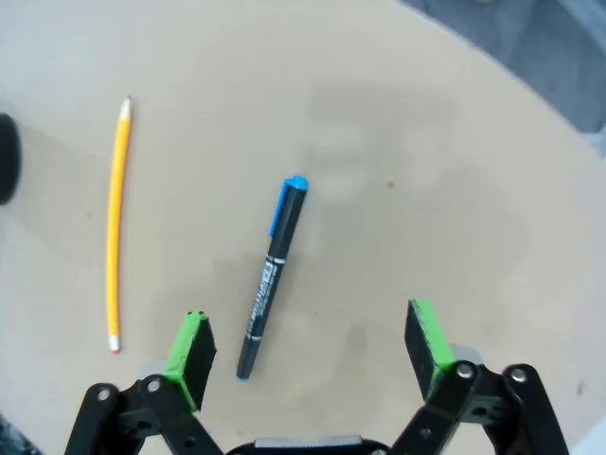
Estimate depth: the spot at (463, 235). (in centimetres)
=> 18.0cm
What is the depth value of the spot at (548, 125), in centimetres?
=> 16.0cm
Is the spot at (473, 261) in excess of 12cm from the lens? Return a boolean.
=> True
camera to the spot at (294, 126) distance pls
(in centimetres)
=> 17.8cm
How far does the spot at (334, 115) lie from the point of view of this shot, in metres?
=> 0.174m
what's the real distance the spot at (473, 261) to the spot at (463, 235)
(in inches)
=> 0.7in
